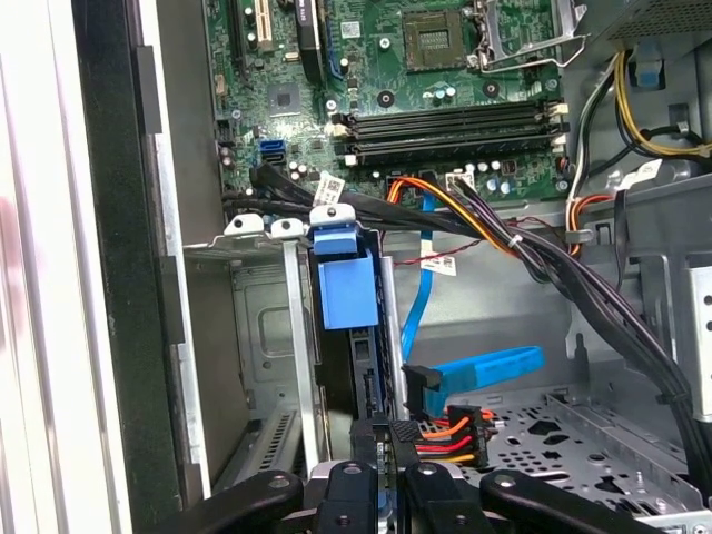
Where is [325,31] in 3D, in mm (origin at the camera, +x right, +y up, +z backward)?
(-18, 151, -276)

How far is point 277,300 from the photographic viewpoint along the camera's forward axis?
1.058 feet

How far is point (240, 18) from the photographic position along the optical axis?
30.1 cm

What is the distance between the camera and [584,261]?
0.286 metres

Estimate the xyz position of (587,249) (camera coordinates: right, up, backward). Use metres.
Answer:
(0.152, 0.014, -0.284)

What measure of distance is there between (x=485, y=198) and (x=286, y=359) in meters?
0.184

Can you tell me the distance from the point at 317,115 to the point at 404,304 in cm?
14.9

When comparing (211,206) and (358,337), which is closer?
(358,337)

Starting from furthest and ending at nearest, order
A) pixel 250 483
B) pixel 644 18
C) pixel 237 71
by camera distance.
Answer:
pixel 237 71, pixel 644 18, pixel 250 483

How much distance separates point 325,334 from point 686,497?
0.166 m

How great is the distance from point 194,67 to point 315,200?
11.5 centimetres

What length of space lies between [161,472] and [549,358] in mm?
278

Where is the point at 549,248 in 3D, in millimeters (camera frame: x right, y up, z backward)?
(112, 13, -252)

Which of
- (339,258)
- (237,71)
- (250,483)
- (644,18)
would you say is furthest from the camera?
(237,71)

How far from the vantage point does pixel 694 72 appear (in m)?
0.322

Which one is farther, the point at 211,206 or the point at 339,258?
the point at 211,206

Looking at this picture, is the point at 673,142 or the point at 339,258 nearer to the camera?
the point at 339,258

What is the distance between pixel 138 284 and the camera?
152 mm

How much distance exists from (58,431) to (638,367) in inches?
15.11

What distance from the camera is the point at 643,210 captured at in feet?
0.778

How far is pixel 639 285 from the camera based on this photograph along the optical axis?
0.317m

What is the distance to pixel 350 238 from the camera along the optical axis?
6.54 inches

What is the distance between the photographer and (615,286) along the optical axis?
0.242 meters
